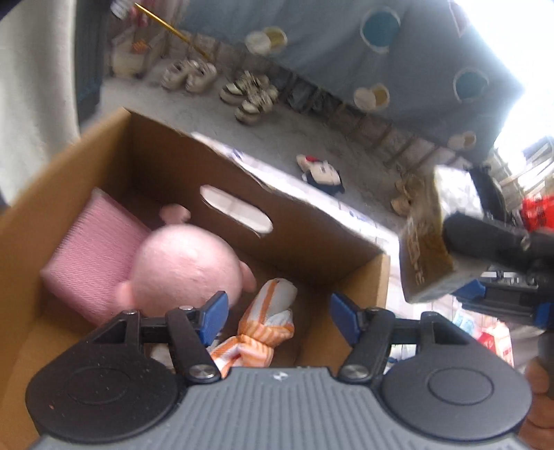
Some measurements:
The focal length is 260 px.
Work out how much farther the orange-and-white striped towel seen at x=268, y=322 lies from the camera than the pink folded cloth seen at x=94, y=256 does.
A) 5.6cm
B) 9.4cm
A
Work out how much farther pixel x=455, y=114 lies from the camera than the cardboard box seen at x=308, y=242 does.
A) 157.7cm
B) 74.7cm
B
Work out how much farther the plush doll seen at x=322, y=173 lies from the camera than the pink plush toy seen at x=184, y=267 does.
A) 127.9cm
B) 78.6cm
B
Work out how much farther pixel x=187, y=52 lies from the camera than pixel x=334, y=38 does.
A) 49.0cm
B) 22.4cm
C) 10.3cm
B
